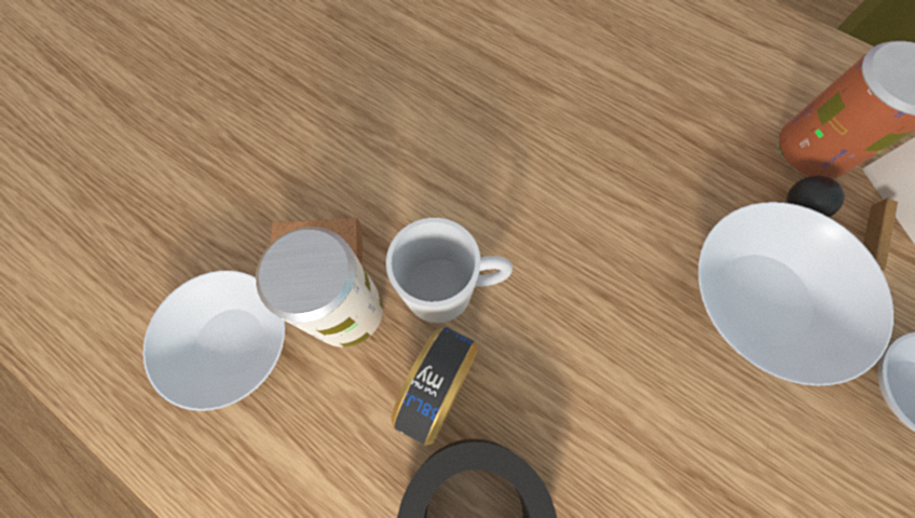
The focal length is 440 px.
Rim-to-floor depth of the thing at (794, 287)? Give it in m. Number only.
0.039
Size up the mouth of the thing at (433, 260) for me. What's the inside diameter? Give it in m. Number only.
0.063
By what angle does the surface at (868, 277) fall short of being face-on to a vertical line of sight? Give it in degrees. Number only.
54
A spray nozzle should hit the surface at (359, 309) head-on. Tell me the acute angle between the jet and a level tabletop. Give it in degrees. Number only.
0
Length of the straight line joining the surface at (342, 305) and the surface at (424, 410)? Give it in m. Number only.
0.090
